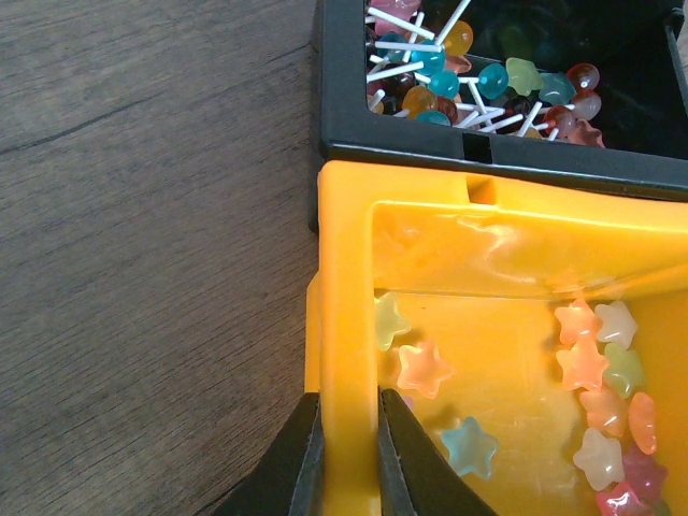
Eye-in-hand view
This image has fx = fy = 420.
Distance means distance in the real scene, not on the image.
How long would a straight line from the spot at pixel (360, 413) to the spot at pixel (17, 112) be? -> 0.160 m
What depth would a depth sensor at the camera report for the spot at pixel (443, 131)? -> 0.092 m
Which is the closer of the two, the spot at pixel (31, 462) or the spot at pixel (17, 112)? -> The spot at pixel (31, 462)
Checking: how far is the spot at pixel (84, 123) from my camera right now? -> 0.152 m
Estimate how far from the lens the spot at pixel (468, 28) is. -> 0.186 m
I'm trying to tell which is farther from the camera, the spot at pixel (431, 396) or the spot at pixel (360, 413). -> The spot at pixel (431, 396)
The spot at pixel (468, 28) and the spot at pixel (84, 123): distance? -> 0.163 m
